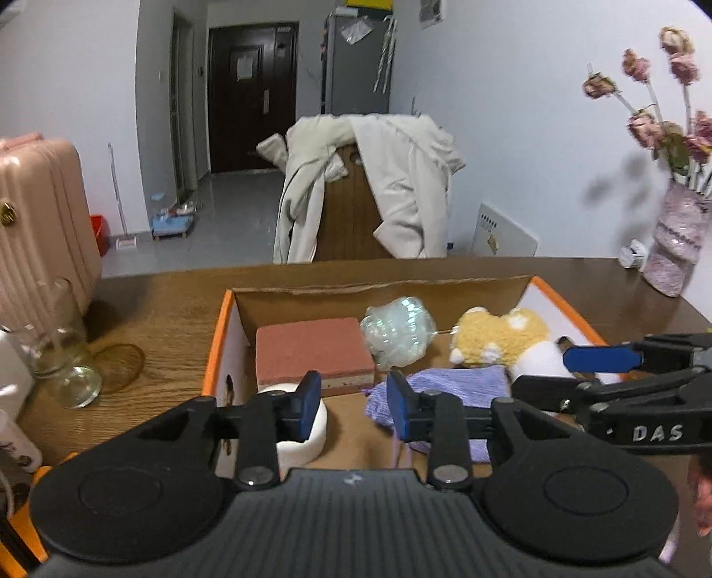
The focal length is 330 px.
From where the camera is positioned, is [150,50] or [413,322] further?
[150,50]

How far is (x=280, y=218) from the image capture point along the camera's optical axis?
92.7 cm

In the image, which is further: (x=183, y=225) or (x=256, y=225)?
(x=256, y=225)

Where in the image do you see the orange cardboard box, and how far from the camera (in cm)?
[218,351], 21.7 cm

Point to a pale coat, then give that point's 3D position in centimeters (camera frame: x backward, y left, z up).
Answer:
[400, 178], at (-92.1, -13.1, 34.5)

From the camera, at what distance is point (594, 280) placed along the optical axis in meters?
0.502

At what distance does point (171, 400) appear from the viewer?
25.7 cm

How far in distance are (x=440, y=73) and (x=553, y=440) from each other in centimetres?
205.5

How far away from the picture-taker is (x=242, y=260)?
2.066 metres

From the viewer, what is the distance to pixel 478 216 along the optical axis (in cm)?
141.8

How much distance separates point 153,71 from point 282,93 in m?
2.105

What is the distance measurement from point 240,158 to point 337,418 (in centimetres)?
449.6

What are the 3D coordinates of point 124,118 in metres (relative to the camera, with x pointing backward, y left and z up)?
(-1.691, 1.645, 1.279)

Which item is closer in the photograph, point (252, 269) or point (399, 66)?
point (252, 269)

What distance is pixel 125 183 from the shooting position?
195.8 centimetres

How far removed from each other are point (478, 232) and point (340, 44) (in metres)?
1.988

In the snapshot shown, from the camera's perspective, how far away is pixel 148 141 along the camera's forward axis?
2.030 metres

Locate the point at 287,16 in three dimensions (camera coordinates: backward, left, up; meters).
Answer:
(-3.032, 0.861, 3.559)

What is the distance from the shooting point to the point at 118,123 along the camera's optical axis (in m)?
1.695
